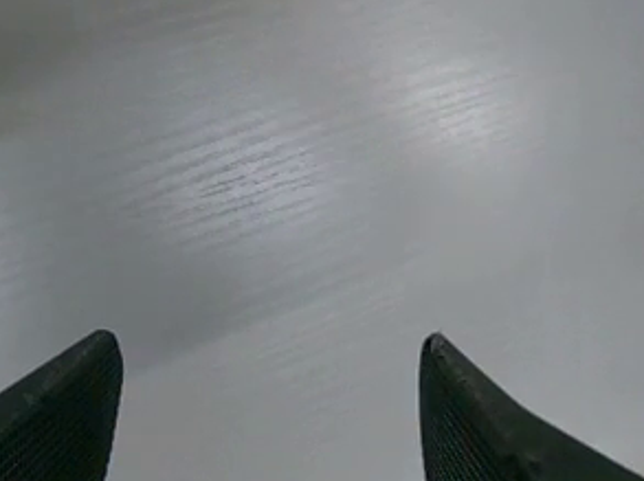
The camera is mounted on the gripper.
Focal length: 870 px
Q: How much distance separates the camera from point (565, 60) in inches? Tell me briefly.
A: Depth: 10.0 inches.
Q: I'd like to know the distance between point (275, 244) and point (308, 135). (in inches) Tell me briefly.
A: About 1.2 inches.
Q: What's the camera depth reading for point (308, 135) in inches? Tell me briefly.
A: That's 8.6 inches.
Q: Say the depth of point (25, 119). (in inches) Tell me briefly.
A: Its depth is about 7.1 inches.
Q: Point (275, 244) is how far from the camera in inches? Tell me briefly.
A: The camera is 8.9 inches from point (275, 244).
